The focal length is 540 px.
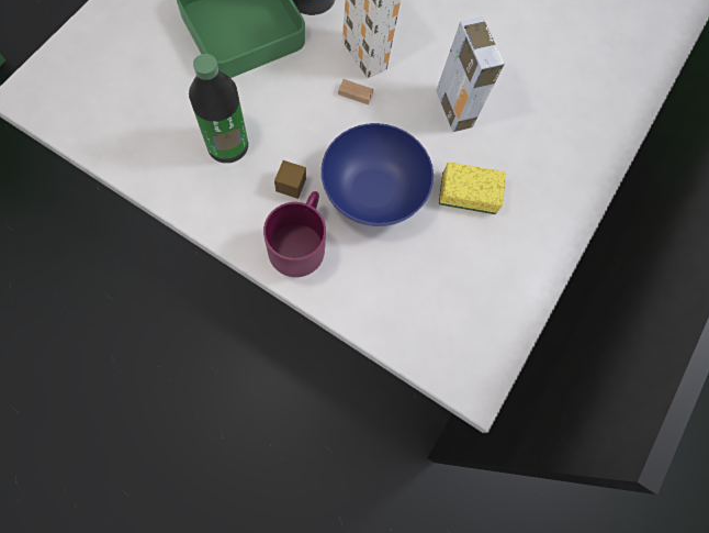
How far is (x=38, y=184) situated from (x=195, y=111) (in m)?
1.12

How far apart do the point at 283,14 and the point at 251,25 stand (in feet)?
0.20

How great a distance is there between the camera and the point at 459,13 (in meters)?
0.98

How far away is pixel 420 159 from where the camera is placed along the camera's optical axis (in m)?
0.84

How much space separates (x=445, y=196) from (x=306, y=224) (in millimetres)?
215

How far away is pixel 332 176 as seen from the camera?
2.754 feet

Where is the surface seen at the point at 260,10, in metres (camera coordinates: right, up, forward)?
(-0.166, 0.452, 0.954)

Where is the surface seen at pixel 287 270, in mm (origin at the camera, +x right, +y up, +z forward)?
(-98, -6, 784)

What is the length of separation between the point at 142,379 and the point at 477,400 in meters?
1.01

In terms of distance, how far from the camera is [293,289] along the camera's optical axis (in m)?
0.80

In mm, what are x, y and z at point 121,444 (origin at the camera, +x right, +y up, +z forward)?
(-605, -461, 1388)

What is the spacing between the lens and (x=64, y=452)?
137.1 cm

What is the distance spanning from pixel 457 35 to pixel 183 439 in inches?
45.54

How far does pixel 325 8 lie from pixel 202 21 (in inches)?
8.52

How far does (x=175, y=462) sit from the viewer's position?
1.39 metres

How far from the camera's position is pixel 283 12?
0.96m

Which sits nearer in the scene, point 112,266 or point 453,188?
point 453,188

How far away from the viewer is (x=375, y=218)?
2.742 ft

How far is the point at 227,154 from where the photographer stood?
0.83 meters
